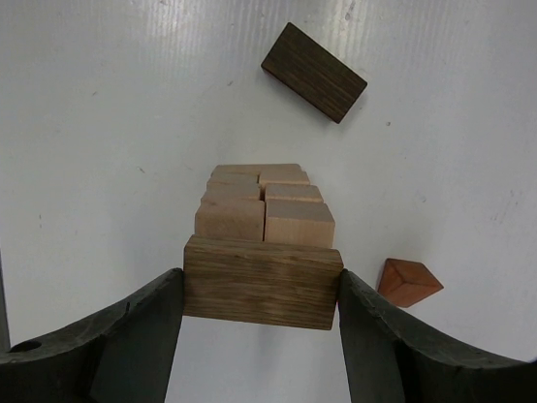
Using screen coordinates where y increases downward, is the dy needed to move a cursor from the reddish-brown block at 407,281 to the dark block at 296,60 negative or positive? negative
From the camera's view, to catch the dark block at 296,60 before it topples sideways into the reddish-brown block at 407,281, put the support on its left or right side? right
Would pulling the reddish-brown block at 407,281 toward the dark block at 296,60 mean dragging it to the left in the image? yes
